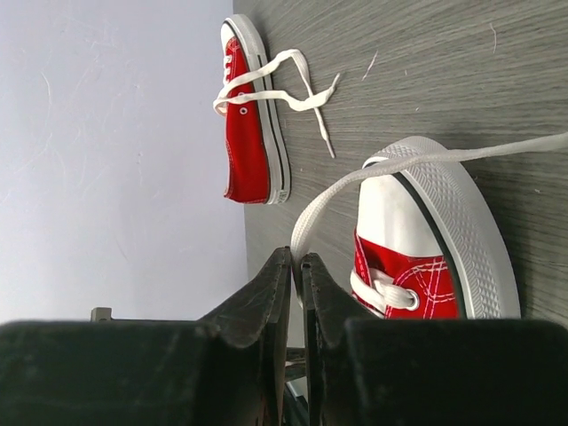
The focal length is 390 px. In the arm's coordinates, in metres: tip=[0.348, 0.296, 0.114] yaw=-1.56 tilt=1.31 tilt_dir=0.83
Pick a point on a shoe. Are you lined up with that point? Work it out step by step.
Shoe: pixel (244, 102)
Going straight down, the gripper lands at: (416, 245)
Offset right in the picture ≈ -0.302 m
Offset up in the picture ≈ 0.094 m
Picture right, in the arm's axes = (cos(yaw), sin(yaw)) = (cos(-1.56), sin(-1.56)) = (0.011, -1.000)
Picture up, in the arm's axes = (-sin(yaw), cos(yaw)) = (1.000, 0.011)
Move = offset right × picture right + offset up × picture up = -0.302 × (0.011, -1.000) + 0.094 × (1.000, 0.011) = (0.091, 0.303) m
Target = tip + move = (0.348, 0.296) + (0.091, 0.303) = (0.439, 0.599) m
Length of the move = √(0.091² + 0.303²) = 0.316 m
Lined up (within 0.02 m)? 0.316 ≥ 0.02, so no
